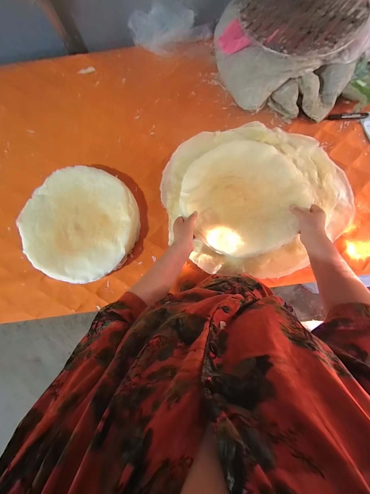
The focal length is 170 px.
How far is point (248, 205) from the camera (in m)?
0.510
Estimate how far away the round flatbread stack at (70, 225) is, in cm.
59.4
